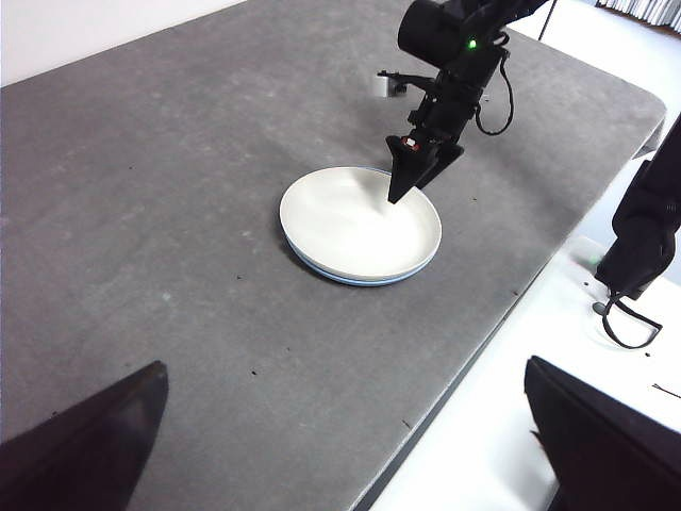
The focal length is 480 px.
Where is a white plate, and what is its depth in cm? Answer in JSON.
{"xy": [342, 224], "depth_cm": 61.6}
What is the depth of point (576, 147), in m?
0.79
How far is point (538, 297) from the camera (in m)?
0.58
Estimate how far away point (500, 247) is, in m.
0.63
